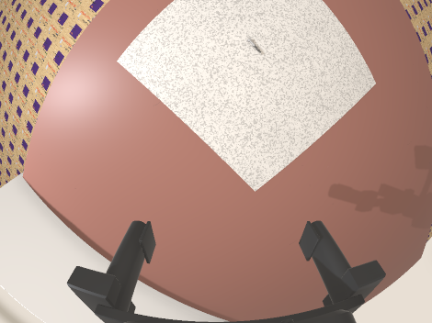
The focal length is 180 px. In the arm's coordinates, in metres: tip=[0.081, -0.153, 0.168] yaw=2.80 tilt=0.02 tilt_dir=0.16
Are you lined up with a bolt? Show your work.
Bolt: at (254, 45)
Going straight down, the gripper lands at: (223, 152)
Error right in the image ~ 0.036 m
Error up in the image ~ 0.156 m
Image right, in the arm's axes = (cos(yaw), sin(yaw)) = (cos(2.80), sin(2.80)) = (-0.942, 0.335)
Image up, in the arm's axes = (-sin(yaw), cos(yaw)) = (-0.335, -0.942)
Move = error right * image right + error up * image up = 0.036 * (-0.942, 0.335) + 0.156 * (-0.335, -0.942) = (-0.086, -0.135) m
New position = tip + move = (0.081, -0.153) + (-0.086, -0.135) = (-0.005, -0.288) m
Distance to move = sqrt((-0.086)**2 + (-0.135)**2) = 0.160 m
Lined up (within 0.02 m)? 0.160 >= 0.02, so no
